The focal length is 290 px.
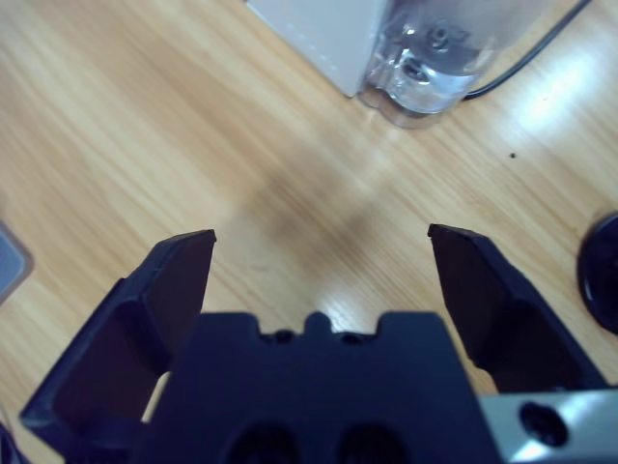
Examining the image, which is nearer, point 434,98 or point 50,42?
point 434,98

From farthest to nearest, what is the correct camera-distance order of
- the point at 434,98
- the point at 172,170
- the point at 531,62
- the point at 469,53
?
the point at 531,62 → the point at 172,170 → the point at 434,98 → the point at 469,53

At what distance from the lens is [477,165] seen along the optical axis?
0.242m

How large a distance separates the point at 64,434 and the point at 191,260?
0.188 feet

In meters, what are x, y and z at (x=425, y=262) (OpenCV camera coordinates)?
(0.088, 0.013, 0.234)

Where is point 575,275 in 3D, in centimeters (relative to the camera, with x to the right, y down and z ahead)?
(21.9, 2.5, 23.9)

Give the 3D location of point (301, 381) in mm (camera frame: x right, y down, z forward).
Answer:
(-2, 22, 46)

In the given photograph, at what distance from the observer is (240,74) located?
9.33 inches

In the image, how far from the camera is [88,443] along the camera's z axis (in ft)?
0.166

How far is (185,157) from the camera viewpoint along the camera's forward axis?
0.753 feet

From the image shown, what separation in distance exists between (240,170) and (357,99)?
11.5 cm

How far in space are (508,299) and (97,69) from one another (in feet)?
1.055

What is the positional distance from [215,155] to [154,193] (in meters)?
0.056

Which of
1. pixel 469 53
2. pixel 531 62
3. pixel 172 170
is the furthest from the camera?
pixel 531 62

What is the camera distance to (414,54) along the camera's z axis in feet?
0.563

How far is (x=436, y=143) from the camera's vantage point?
24.1 cm

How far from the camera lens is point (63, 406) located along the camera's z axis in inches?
2.01

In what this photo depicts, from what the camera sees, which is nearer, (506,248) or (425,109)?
(425,109)

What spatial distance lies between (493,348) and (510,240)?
0.195 m

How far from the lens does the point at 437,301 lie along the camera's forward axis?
0.761 feet

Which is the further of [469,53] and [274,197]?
[274,197]

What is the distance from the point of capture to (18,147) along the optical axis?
22.3 centimetres

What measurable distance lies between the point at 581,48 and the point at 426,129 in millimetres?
179
